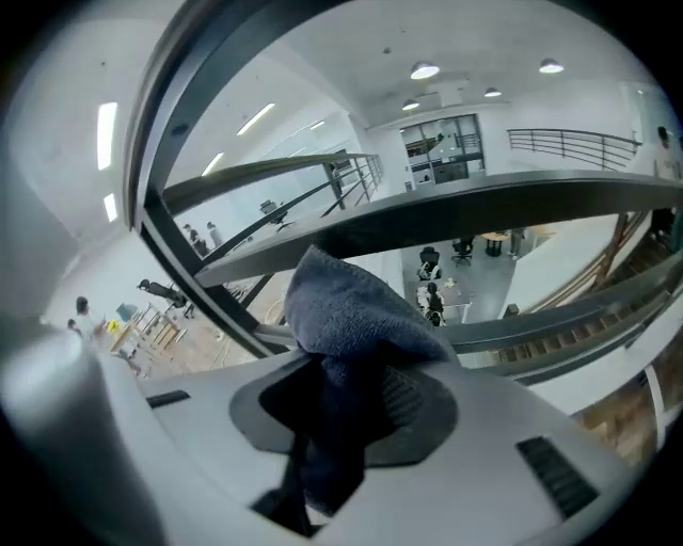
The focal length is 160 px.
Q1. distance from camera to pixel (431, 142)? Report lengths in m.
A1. The camera is 6.21 metres from pixel (431, 142).

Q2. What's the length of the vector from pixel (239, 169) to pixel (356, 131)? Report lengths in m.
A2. My estimate is 5.45 metres.

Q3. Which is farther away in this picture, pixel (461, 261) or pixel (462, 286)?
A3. The farther one is pixel (461, 261).

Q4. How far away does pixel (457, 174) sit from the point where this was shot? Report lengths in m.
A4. It's 6.66 metres away.

